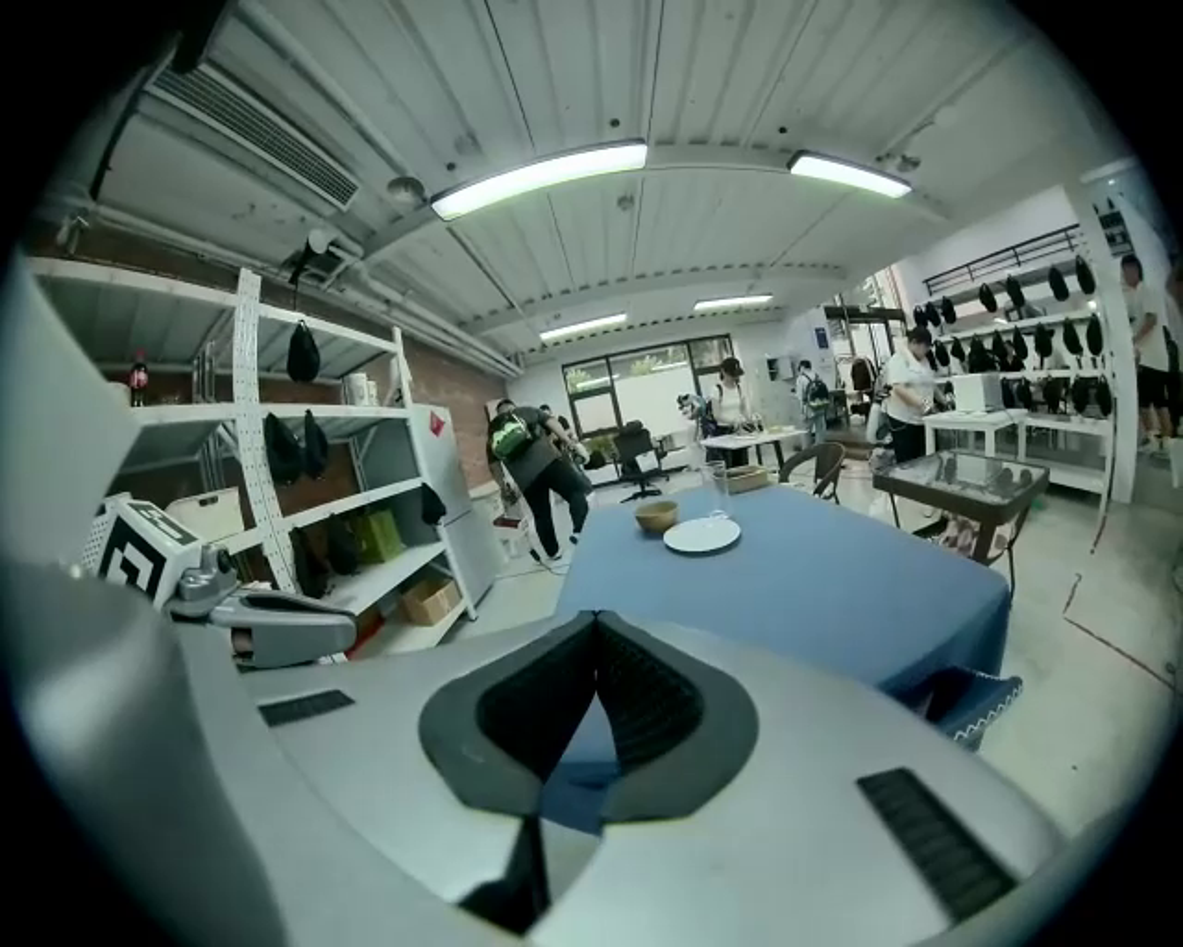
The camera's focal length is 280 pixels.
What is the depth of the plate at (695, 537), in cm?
57.5
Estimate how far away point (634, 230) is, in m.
2.140
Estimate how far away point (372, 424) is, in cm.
144.9
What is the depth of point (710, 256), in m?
2.693
